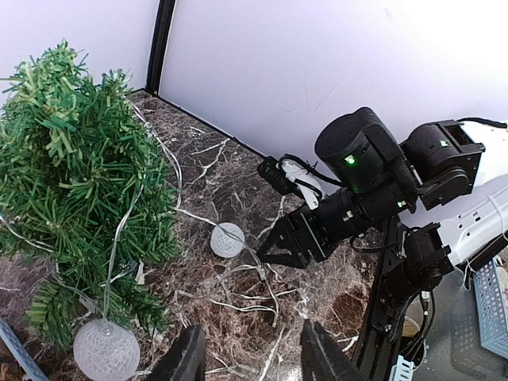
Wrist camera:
Operator: If the image were cropped to keep only x >= width / 2, would the white woven ball at column 106, row 348 be cut out?
Robot: yes
Operator: If objects are stored in an array ordered by image column, with index 0 at the left, which gets the last index: the white woven ball at column 106, row 348 or the smaller white ball at column 225, row 245?
Robot: the smaller white ball
Operator: If you rotated this photo by 180 degrees, would the smaller white ball at column 225, row 245 be the lower of the two, compared with the white woven ball at column 106, row 348?
Robot: yes
